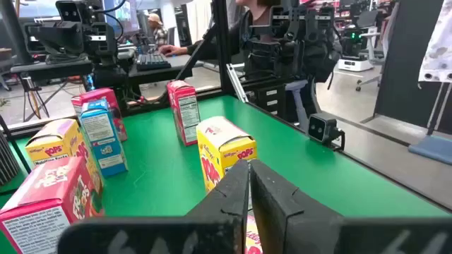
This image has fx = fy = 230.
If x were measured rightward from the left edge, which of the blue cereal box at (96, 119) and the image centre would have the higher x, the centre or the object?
The centre.
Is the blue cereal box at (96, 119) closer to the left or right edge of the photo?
Left.
